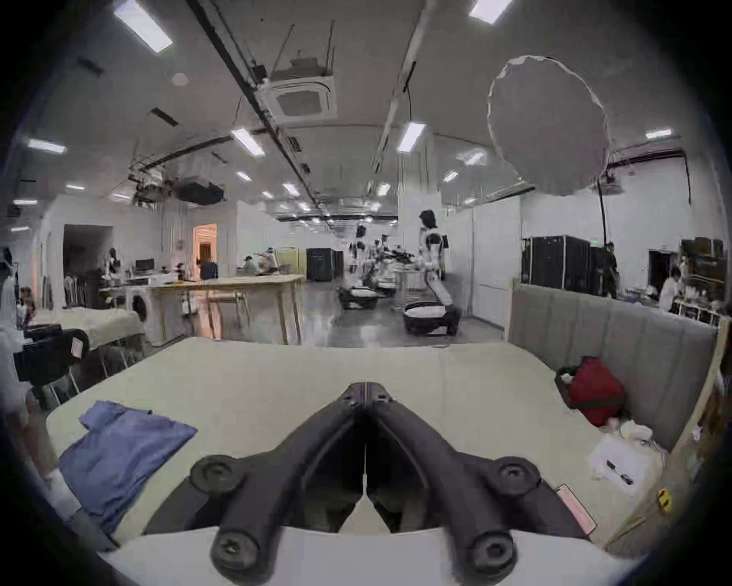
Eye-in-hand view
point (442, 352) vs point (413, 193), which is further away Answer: point (413, 193)
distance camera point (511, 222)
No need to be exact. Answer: about 2.3 m
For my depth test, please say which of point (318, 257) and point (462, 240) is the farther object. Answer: point (318, 257)
